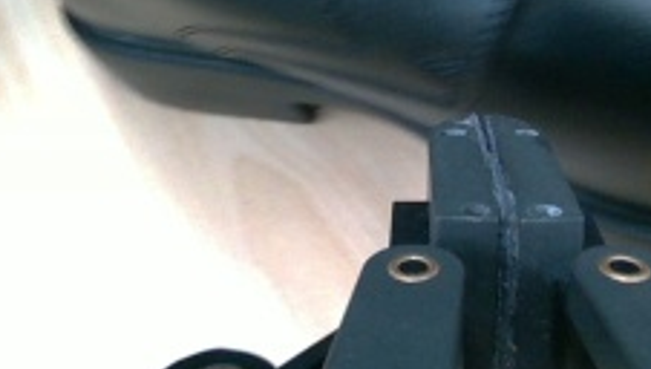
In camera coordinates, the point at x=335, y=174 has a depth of 0.19m.
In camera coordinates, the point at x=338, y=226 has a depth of 0.18m.
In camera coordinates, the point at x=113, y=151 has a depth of 0.22m.
